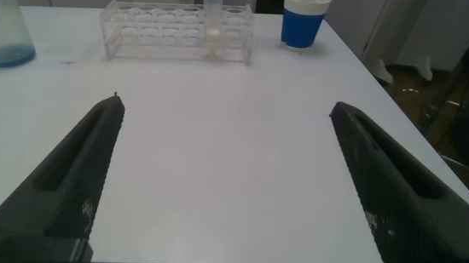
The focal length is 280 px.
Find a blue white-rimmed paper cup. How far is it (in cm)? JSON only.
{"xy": [307, 2], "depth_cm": 45.4}
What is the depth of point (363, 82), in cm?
42.3
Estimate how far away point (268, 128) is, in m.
0.339
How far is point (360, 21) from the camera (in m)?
1.452
